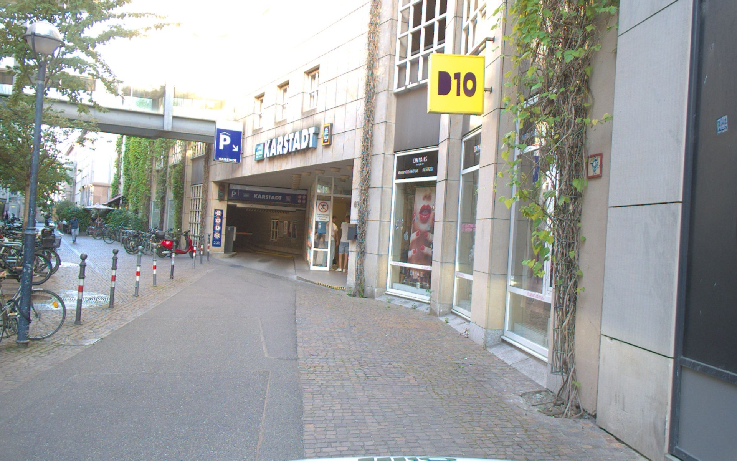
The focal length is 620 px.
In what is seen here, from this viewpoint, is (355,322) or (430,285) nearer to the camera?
(355,322)

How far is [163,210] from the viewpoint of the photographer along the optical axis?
37.4 metres

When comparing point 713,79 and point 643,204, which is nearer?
point 713,79

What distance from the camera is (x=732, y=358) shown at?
148 inches

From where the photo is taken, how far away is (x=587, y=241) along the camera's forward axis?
5.74 meters

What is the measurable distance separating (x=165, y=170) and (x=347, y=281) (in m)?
23.5

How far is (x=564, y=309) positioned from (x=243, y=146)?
1987 cm

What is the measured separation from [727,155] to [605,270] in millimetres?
1722

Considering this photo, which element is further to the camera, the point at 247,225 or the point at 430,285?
the point at 247,225

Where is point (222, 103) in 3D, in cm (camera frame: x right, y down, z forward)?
(-671, -516, 2732)

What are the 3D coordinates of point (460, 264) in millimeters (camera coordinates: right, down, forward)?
(1611, 680, 11594)

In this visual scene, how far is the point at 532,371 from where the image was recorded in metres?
7.27

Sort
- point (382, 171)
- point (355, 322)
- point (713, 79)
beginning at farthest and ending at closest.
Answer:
1. point (382, 171)
2. point (355, 322)
3. point (713, 79)

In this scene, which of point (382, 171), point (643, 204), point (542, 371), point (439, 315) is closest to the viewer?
point (643, 204)

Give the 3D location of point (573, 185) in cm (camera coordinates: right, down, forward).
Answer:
(189, -37, 589)

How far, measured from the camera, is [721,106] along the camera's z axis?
3943 mm

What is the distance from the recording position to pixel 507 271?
8782 mm

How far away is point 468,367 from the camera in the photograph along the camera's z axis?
7.32 m

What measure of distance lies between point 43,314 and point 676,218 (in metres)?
7.66

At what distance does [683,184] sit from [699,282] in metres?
0.64

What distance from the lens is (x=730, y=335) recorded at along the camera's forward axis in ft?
12.5

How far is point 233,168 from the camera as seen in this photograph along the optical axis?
25316 mm

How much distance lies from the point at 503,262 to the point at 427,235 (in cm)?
466
